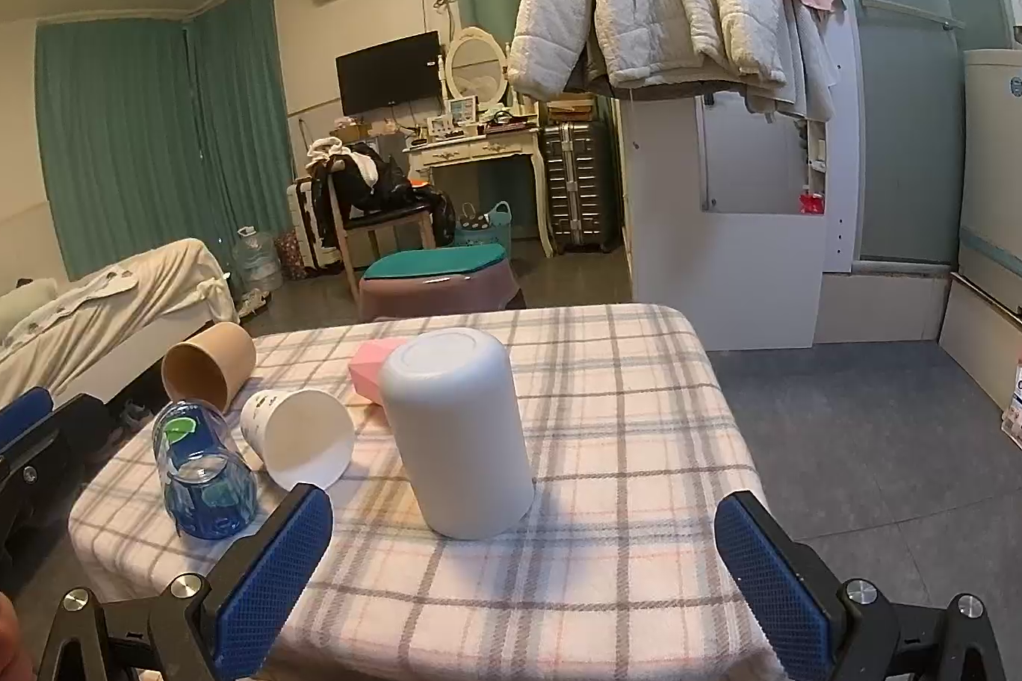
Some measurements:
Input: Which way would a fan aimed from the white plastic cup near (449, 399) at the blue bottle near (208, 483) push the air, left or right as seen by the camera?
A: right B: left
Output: B
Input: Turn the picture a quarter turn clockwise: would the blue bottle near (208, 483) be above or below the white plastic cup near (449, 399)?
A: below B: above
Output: B
